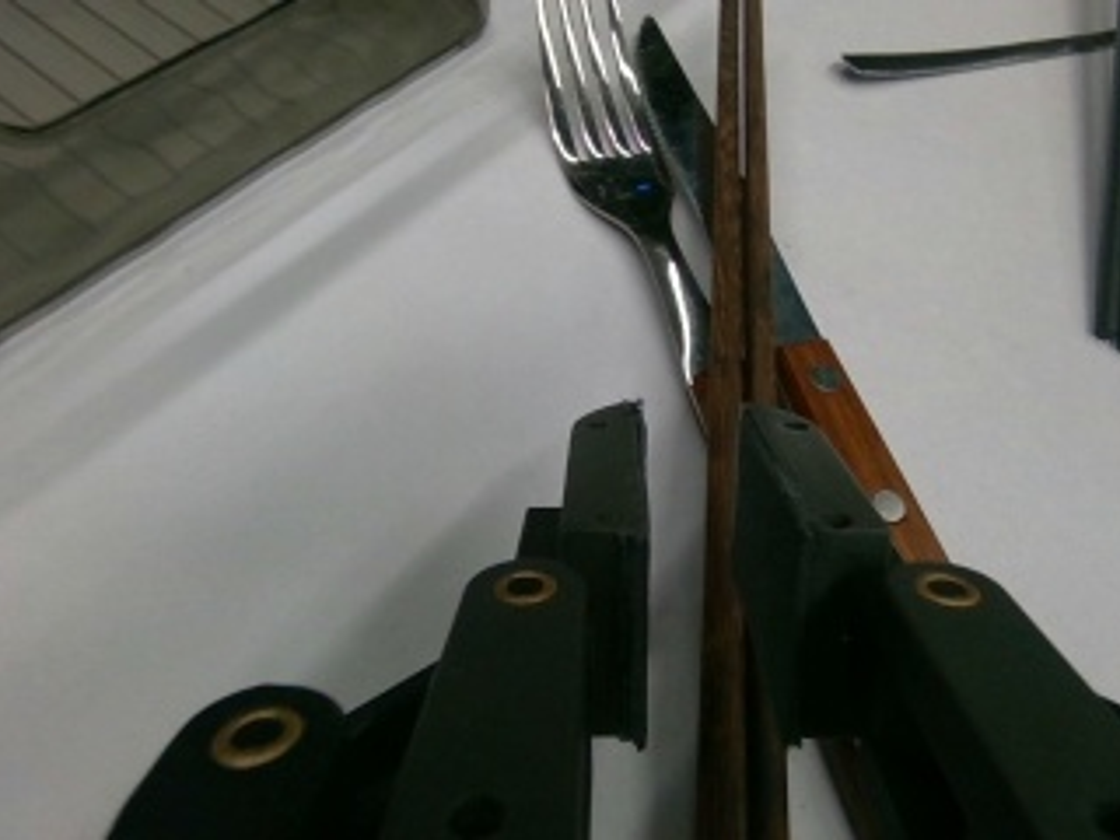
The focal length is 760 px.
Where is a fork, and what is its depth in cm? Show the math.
Position in the image: (593, 99)
Edges: (582, 201), (666, 176)
Size in the image = sqrt((666 - 582)**2 + (201 - 176)**2) = 88 px
Physical size ~ 2.0 cm
Depth = focal length * physical size / size in the image = 760 * 2.0 / 88 = 17.3 cm
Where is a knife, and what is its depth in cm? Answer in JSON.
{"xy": [820, 393], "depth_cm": 14.5}
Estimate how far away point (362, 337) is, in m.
0.149
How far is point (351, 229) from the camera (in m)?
0.162
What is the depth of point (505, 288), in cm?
15.9
